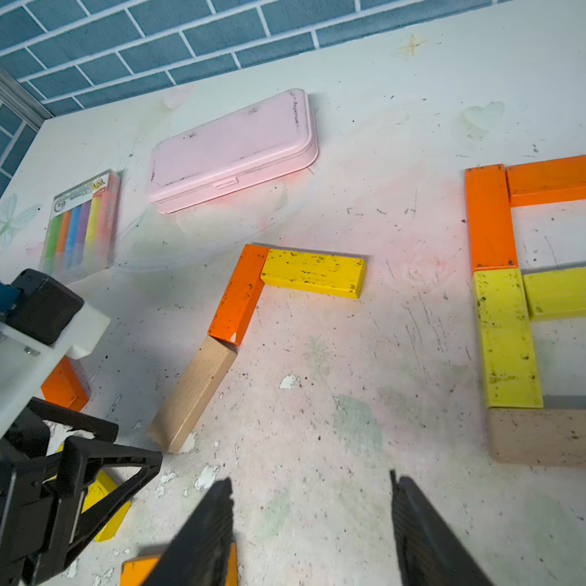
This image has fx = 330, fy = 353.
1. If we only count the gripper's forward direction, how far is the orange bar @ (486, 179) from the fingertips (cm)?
21.6 cm
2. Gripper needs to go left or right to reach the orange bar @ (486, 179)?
Right
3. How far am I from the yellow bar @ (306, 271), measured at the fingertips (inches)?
8.1 in
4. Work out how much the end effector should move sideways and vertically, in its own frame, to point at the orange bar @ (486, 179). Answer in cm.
14.4 cm to the right, 5.3 cm up
